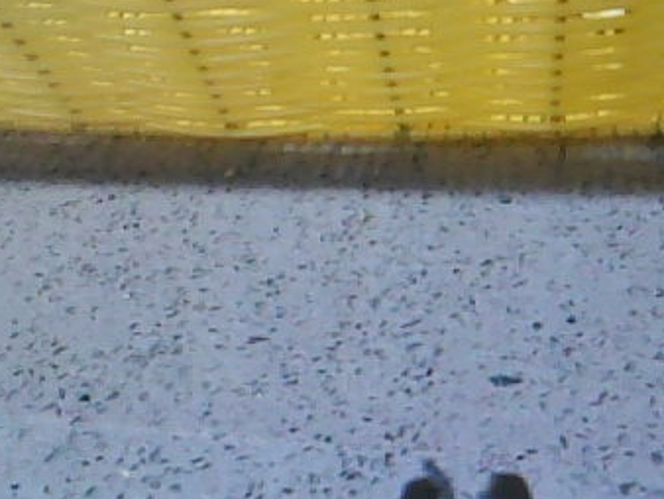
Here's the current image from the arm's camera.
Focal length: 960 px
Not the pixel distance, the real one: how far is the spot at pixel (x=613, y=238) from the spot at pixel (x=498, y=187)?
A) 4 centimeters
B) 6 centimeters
A)
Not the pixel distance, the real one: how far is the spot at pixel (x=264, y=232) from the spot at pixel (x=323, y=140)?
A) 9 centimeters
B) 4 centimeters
B)
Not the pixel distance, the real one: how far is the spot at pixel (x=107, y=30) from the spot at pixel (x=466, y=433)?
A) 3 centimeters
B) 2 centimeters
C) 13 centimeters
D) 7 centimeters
C)
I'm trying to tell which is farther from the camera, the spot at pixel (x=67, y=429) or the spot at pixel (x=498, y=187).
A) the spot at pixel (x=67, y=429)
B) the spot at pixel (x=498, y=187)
B)
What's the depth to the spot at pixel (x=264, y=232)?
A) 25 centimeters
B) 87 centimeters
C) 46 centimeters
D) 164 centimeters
A)
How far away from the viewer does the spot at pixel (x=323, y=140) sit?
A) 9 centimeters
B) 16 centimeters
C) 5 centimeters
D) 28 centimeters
D)
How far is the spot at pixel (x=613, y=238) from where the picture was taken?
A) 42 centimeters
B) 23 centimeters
B)
